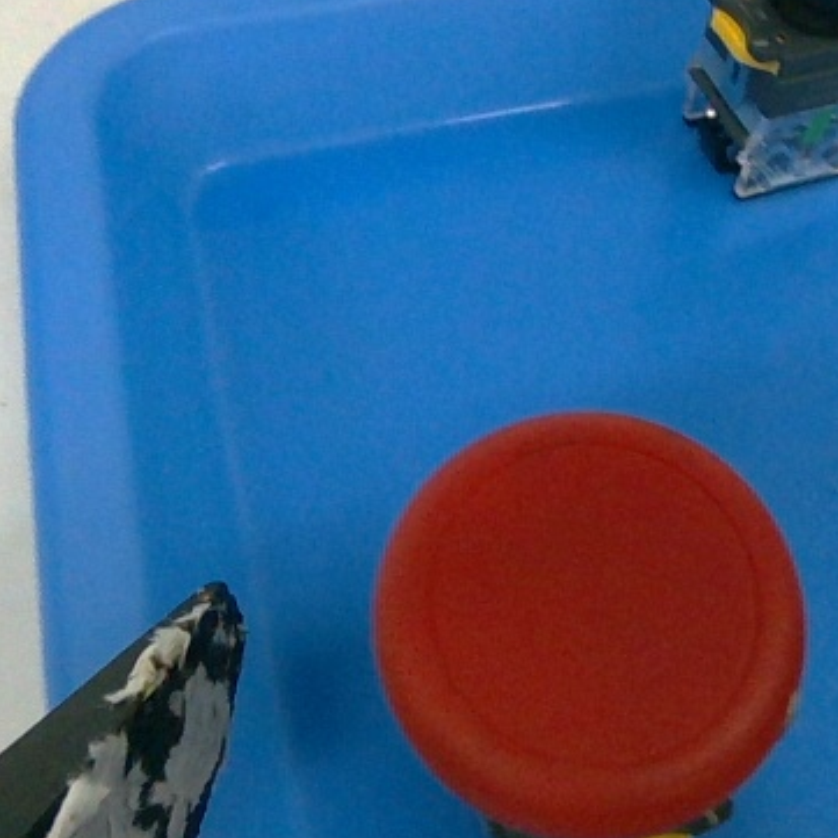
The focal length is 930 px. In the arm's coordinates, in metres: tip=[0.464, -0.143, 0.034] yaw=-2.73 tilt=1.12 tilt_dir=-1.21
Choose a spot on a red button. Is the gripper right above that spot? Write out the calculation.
Red button: pixel (593, 625)
Spot straight below the gripper: (635, 614)
Offset right in the image ≈ -0.007 m
Offset up in the image ≈ -0.008 m
Image right, in the arm's axes = (cos(yaw), sin(yaw)) = (cos(-2.73), sin(-2.73)) = (-0.916, -0.400)
Image up, in the arm's axes = (-sin(yaw), cos(yaw)) = (0.400, -0.916)
Move = offset right · image right + offset up · image up = -0.007 · (-0.916, -0.400) + (-0.008) · (0.400, -0.916) = (0.003, 0.010) m
Target = tip + move = (0.464, -0.143) + (0.003, 0.010) = (0.467, -0.133) m
Length of the move = √(0.003² + 0.010²) = 0.010 m
Lined up (within 0.02 m)? 0.010 < 0.02, so yes
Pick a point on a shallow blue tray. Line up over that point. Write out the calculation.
Shallow blue tray: pixel (59, 286)
Spot straight below the gripper: (635, 614)
Offset right in the image ≈ -0.084 m
Offset up in the image ≈ 0.062 m
Image right, in the arm's axes = (cos(yaw), sin(yaw)) = (cos(-2.73), sin(-2.73)) = (-0.916, -0.400)
Image up, in the arm's axes = (-sin(yaw), cos(yaw)) = (0.400, -0.916)
Move = offset right · image right + offset up · image up = -0.084 · (-0.916, -0.400) + 0.062 · (0.400, -0.916) = (0.102, -0.023) m
Target = tip + move = (0.464, -0.143) + (0.102, -0.023) = (0.566, -0.166) m
Length of the move = √(0.102² + (-0.023)²) = 0.105 m
Already lined up (within 0.02 m)? 0.105 ≥ 0.02, so no
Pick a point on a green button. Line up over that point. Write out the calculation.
Green button: pixel (834, 17)
Spot straight below the gripper: (635, 614)
Offset right in the image ≈ 0.048 m
Offset up in the image ≈ 0.122 m
Image right, in the arm's axes = (cos(yaw), sin(yaw)) = (cos(-2.73), sin(-2.73)) = (-0.916, -0.400)
Image up, in the arm's axes = (-sin(yaw), cos(yaw)) = (0.400, -0.916)
Move = offset right · image right + offset up · image up = 0.048 · (-0.916, -0.400) + 0.122 · (0.400, -0.916) = (0.005, -0.131) m
Target = tip + move = (0.464, -0.143) + (0.005, -0.131) = (0.469, -0.274) m
Length of the move = √(0.005² + (-0.131)²) = 0.131 m
Already lined up (within 0.02 m)? 0.131 ≥ 0.02, so no
